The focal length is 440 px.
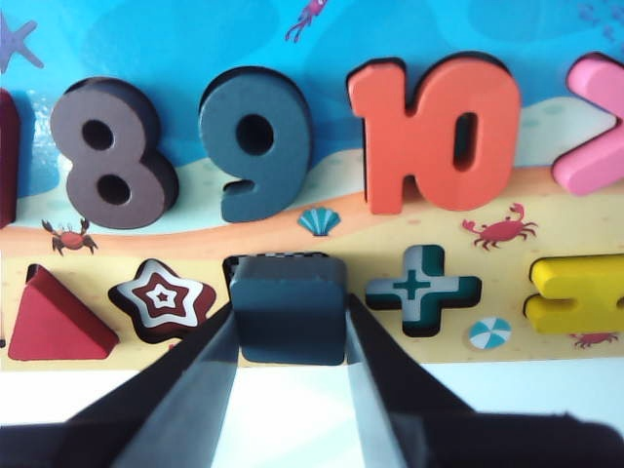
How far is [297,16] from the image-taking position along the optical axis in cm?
10.5

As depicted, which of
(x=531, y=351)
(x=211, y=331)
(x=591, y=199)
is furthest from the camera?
(x=531, y=351)

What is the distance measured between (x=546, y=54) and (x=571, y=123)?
20mm

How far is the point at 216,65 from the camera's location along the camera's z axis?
110 millimetres

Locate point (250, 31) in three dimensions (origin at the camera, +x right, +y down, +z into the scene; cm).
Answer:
(-1.6, -4.8, 10.6)

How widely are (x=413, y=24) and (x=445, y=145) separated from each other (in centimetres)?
2.9

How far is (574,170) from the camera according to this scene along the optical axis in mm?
115

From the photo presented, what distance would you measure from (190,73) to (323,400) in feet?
0.40

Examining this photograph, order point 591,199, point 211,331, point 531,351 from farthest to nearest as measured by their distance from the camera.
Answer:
1. point 531,351
2. point 591,199
3. point 211,331

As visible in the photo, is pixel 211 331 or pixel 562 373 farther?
pixel 562 373

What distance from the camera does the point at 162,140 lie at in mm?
120

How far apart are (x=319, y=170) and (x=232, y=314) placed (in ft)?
0.15

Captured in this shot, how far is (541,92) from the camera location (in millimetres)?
111

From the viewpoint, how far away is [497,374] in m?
0.17

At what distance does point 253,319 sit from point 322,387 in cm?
6.5

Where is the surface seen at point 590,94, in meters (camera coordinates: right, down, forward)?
(0.066, -0.033, 0.108)

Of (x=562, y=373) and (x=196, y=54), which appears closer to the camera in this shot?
(x=196, y=54)

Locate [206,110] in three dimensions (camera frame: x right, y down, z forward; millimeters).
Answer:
(-27, -30, 108)

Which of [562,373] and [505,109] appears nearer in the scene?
[505,109]

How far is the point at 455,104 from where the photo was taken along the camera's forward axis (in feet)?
0.35

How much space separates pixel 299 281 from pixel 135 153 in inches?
2.09

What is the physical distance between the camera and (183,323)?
0.15 meters

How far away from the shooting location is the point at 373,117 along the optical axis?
10.8 cm
